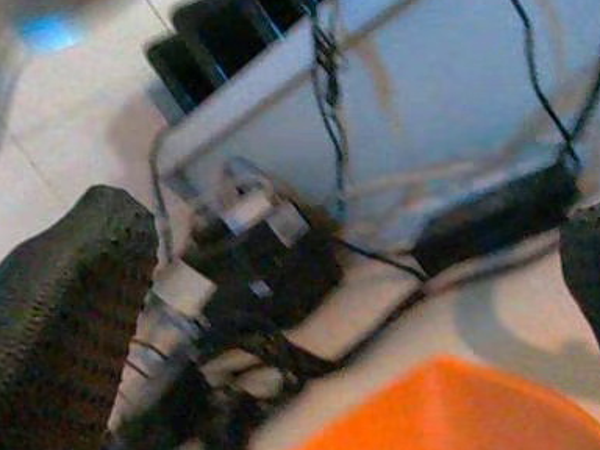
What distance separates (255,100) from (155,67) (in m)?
0.206

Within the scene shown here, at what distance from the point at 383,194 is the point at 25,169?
0.416m

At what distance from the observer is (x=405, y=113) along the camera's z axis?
1.712 feet

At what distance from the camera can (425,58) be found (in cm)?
47.6

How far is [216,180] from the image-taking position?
2.553 feet

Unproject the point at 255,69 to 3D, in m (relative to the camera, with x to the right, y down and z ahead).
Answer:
(-0.044, -0.151, 0.592)

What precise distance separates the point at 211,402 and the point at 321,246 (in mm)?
204

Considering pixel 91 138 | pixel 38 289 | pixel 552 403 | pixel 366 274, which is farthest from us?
pixel 91 138

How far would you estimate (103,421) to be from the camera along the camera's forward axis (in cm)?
8.0

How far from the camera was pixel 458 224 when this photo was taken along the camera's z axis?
487 millimetres

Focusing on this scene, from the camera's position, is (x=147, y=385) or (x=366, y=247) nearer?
(x=147, y=385)

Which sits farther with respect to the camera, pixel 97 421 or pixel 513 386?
pixel 513 386

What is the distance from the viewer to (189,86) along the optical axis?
75.7 cm

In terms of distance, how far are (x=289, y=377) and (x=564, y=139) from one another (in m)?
0.267

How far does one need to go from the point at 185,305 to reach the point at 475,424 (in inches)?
16.79

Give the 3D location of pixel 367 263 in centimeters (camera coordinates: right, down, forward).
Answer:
(6.7, 3.6, 62.6)

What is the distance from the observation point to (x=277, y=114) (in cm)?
63.4

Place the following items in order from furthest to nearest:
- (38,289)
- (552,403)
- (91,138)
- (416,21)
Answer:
(91,138)
(416,21)
(552,403)
(38,289)

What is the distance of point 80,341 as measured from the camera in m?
0.074

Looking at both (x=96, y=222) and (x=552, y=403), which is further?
(x=552, y=403)

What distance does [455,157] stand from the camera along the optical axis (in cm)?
51.4

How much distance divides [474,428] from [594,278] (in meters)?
0.168

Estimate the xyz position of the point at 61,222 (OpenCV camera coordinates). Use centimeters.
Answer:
(-3.2, -0.1, 8.6)
